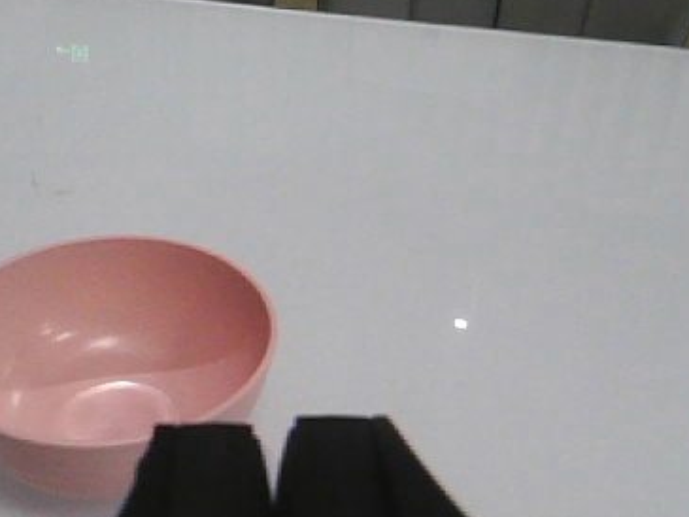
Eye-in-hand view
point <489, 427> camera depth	16.5 inches.
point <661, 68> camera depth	31.6 inches.
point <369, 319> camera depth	18.8 inches.
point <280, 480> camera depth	4.5 inches.
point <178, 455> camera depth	4.3 inches.
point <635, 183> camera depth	24.7 inches.
